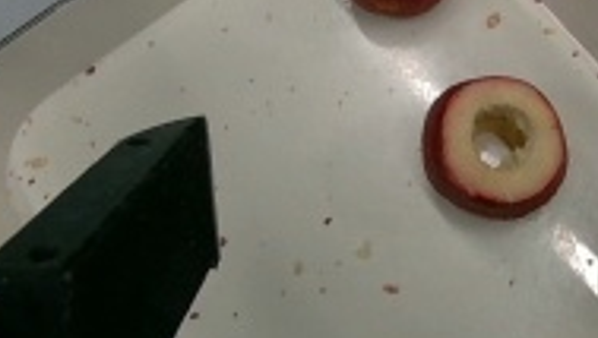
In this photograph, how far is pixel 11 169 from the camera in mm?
186

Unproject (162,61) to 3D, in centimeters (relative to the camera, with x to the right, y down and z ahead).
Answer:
(-3.4, -2.8, 18.1)

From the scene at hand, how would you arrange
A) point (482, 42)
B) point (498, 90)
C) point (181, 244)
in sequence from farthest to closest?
point (482, 42)
point (498, 90)
point (181, 244)

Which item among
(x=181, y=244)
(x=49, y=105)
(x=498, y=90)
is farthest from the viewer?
(x=49, y=105)

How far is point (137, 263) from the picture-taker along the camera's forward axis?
0.082 m

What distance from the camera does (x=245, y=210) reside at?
0.166m

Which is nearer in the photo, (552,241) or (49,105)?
(552,241)

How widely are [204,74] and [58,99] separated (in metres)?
0.039

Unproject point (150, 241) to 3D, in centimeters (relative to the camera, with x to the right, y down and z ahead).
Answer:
(-1.7, 0.8, 8.5)

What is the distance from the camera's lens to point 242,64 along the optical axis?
0.175 m

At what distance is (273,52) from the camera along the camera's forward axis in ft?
0.569

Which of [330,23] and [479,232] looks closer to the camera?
[479,232]

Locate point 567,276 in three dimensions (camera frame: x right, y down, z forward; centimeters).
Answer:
(5.8, 2.4, 14.4)

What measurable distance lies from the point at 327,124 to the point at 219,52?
0.035 meters

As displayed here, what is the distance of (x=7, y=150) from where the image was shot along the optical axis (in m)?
0.187

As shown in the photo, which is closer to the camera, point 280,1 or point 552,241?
point 552,241

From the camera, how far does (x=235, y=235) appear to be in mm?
166

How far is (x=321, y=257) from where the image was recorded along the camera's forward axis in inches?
6.27

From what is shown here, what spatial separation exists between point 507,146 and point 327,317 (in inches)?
2.18

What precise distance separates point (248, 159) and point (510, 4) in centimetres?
7.4

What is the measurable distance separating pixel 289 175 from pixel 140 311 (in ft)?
0.279

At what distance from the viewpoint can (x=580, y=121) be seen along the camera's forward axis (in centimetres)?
15.0

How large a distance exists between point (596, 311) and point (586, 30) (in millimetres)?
63
